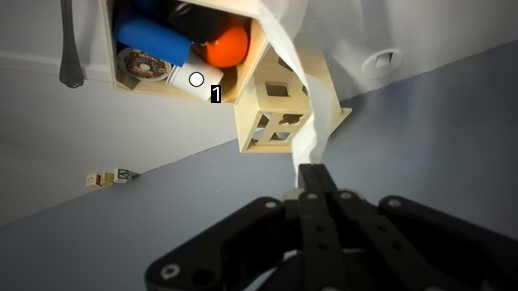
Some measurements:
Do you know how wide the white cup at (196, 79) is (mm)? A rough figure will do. 40
